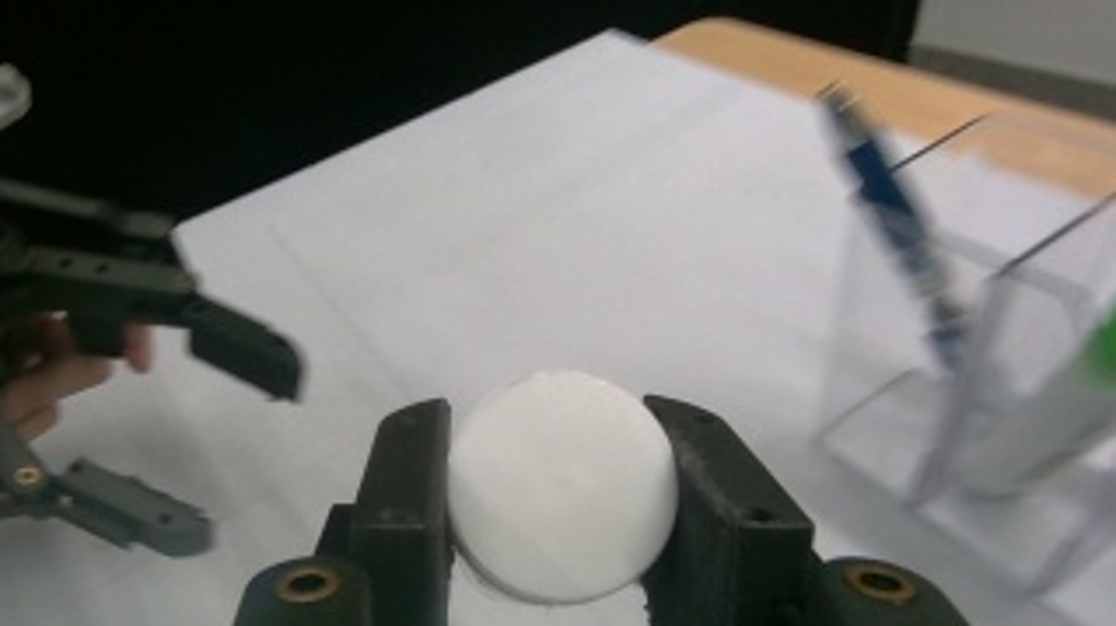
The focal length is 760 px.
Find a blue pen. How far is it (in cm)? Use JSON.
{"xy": [897, 218], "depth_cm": 19.6}
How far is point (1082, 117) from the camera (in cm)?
141.3
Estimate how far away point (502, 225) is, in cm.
41.2
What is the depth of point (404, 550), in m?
0.074
